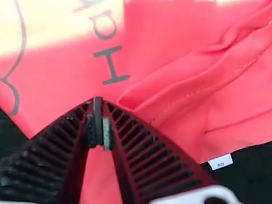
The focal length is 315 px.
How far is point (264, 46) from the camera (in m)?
0.155
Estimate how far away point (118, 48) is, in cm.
16.1
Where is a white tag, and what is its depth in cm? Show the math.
Pixel: (218, 163)
Opposite edges: (210, 166), (232, 158)
Size in the image = √((232 - 210)² + (166 - 158)²) = 23 px
True size ≈ 1.4 cm
Distance from the camera = focal length · true size / size in the image = 315 · 1.4 / 23 = 19.2 cm
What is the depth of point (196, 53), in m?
0.156
